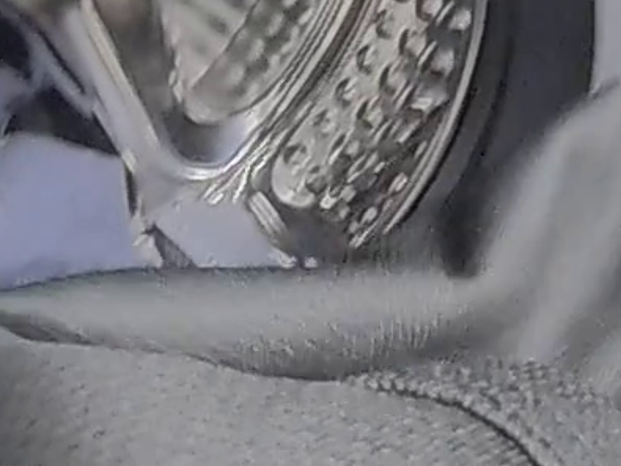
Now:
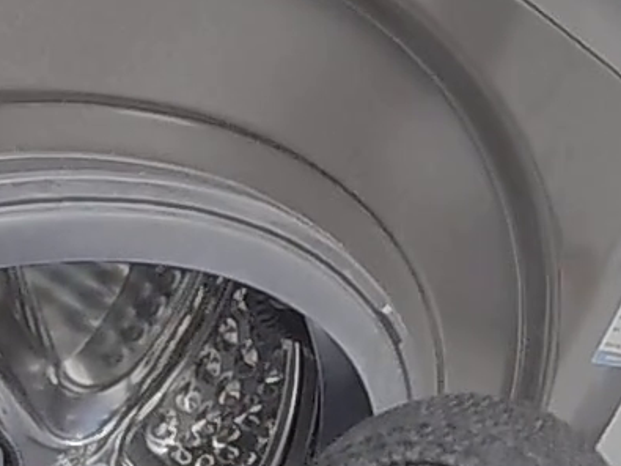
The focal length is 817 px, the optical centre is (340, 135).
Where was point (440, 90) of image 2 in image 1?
out of view
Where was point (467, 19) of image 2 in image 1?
out of view
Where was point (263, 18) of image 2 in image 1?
out of view
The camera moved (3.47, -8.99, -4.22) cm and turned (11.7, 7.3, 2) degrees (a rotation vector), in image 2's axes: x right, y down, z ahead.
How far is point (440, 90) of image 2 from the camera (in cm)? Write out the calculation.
Match in image 1: out of view, so can't triangulate
Estimated depth ≈ 25.3 cm
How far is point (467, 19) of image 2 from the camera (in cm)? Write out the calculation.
Match in image 1: out of view, so can't triangulate
Estimated depth ≈ 23.7 cm
